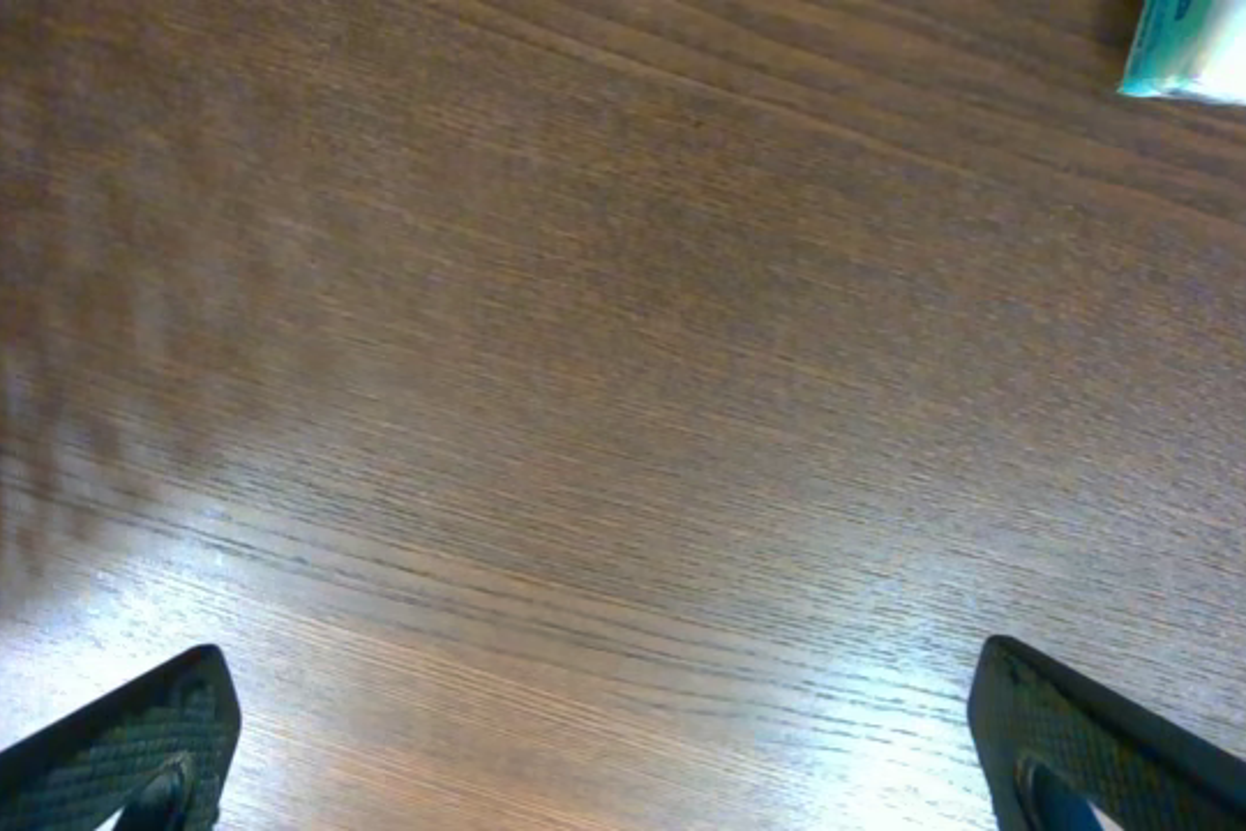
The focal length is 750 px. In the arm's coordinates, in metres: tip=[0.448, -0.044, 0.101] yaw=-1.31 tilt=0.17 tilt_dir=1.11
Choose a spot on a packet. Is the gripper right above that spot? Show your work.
Packet: at (1224, 49)
Where the gripper would land: (658, 409)
Gap right in the picture ~ 0.095 m
Gap up in the picture ~ 0.081 m
Picture right, in the arm's axes = (cos(yaw), sin(yaw)) = (cos(-1.31), sin(-1.31)) = (0.258, -0.966)
Picture up, in the arm's axes = (-sin(yaw), cos(yaw)) = (0.966, 0.258)
Move = gap right * picture right + gap up * picture up = 0.095 * (0.258, -0.966) + 0.081 * (0.966, 0.258) = (0.103, -0.071) m
New position = tip + move = (0.448, -0.044) + (0.103, -0.071) = (0.551, -0.115) m
Length of the move = sqrt(0.103**2 + (-0.071)**2) = 0.125 m
Lined up (within 0.02 m)? 0.125 >= 0.02, so no
